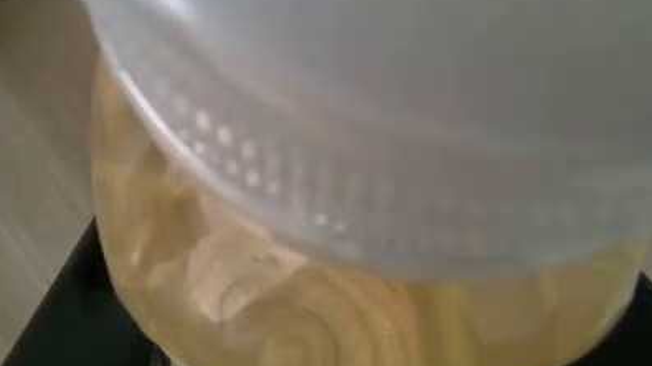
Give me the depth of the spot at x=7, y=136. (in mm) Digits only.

371

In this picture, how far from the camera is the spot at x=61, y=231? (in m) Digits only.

0.381

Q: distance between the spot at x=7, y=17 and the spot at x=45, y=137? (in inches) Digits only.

4.0

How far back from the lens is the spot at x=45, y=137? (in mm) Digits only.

389

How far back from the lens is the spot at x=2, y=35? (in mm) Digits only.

385

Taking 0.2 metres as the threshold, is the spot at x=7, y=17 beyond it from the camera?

Yes.

